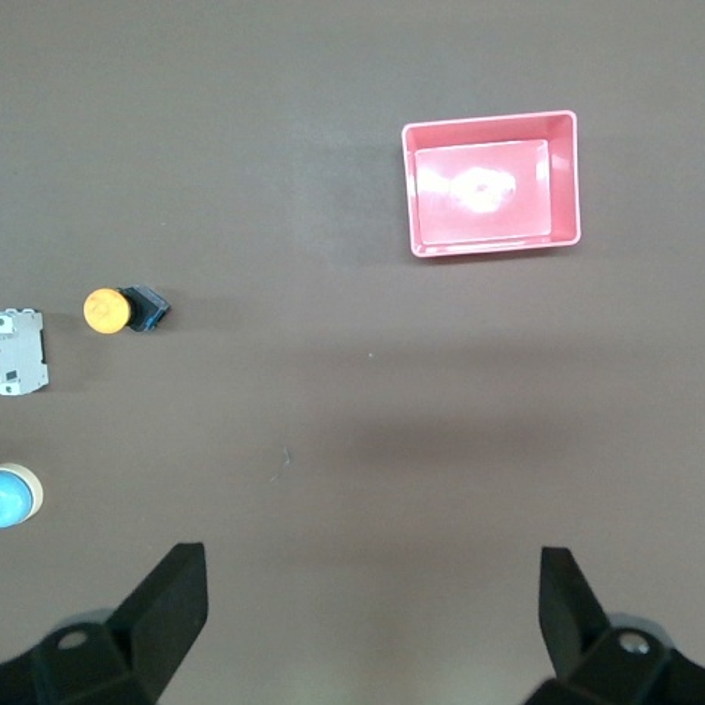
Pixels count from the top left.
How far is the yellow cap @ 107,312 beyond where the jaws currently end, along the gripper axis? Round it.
33 cm
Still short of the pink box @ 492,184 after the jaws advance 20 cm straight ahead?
Yep
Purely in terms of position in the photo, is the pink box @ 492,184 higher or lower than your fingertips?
Higher
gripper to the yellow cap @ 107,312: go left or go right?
Left
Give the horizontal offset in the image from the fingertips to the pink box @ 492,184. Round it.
Right: 9 cm
